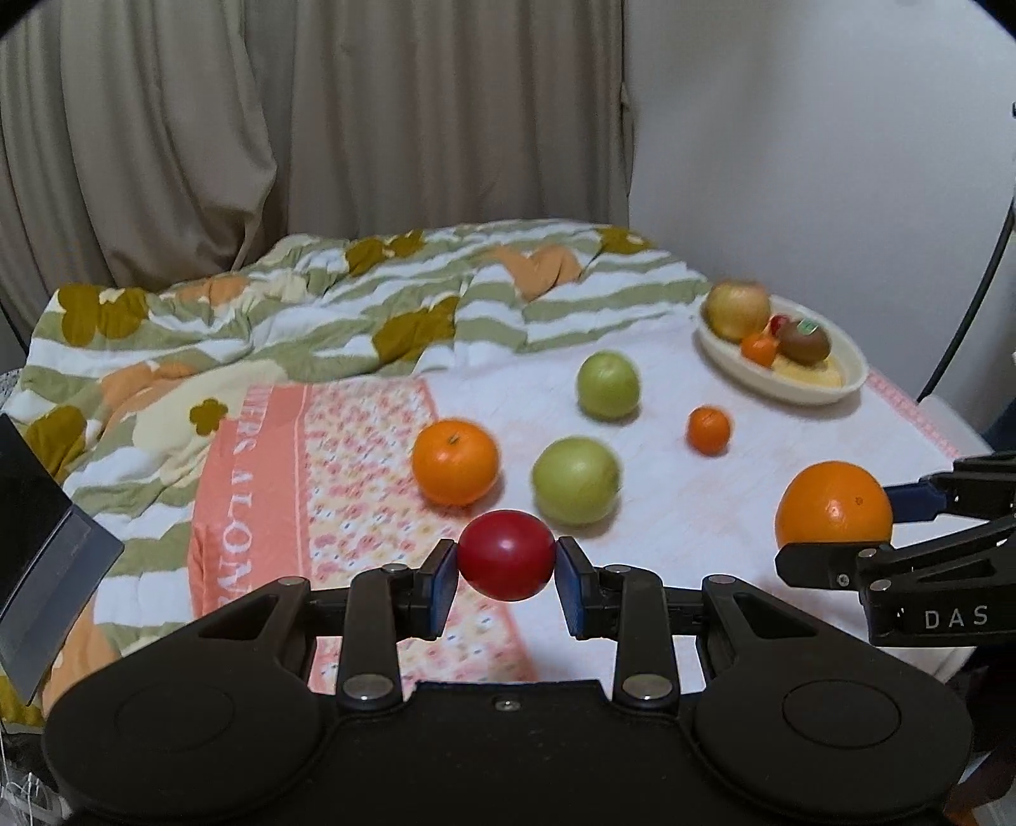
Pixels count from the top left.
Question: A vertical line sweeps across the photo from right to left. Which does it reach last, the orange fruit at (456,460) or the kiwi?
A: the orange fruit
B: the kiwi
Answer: A

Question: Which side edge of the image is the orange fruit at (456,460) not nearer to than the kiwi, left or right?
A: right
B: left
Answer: A

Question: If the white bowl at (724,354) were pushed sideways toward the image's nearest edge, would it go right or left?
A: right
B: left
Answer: A

